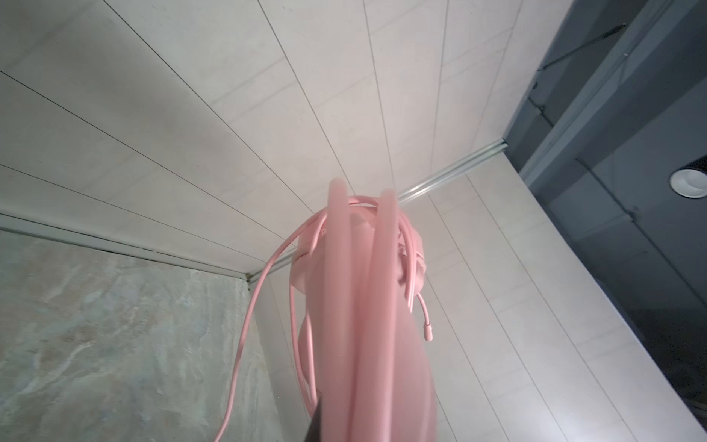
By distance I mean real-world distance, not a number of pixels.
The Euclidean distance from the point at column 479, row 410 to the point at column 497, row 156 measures 71 centimeters.
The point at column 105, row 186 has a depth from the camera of 40 centimeters.
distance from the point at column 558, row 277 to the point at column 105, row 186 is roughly 104 centimeters
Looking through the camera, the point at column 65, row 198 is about 38 centimeters away.
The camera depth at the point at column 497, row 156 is 86 centimeters.
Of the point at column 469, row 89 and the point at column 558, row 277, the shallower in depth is the point at column 469, row 89.
